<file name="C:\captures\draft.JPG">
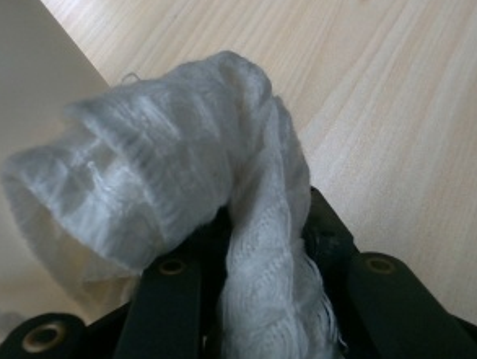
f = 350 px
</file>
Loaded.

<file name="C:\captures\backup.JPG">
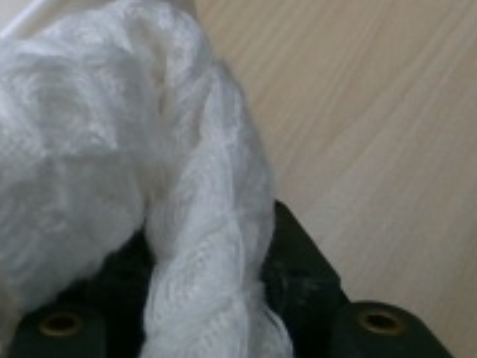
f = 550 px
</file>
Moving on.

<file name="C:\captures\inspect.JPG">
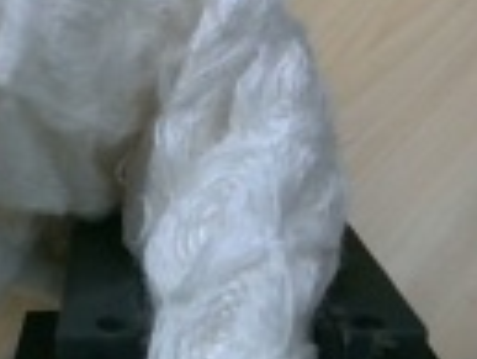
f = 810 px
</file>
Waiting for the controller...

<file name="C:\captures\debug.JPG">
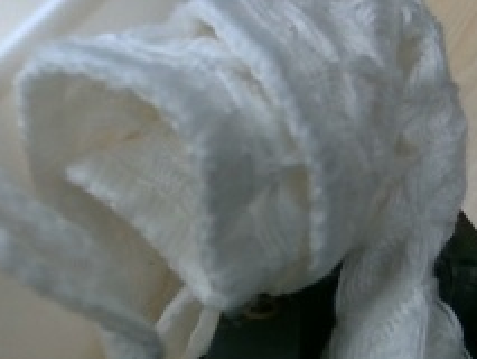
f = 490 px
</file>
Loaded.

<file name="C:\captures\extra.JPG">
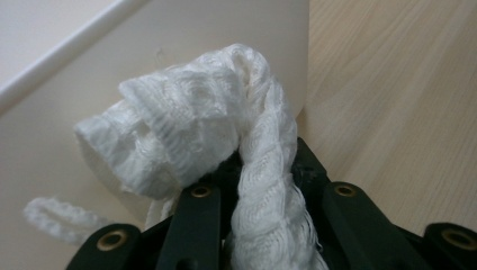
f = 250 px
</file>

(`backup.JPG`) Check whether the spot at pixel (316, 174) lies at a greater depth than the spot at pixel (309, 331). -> yes
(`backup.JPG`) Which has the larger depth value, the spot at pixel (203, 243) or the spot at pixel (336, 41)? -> the spot at pixel (336, 41)
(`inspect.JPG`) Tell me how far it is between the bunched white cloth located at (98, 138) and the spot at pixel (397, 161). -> about 191 mm
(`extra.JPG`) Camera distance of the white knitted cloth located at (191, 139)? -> about 72 mm
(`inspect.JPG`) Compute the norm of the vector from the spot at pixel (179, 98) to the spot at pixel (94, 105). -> about 10 mm
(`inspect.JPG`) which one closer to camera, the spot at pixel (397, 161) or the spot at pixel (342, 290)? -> the spot at pixel (342, 290)
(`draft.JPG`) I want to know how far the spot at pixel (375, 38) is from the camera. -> about 179 mm
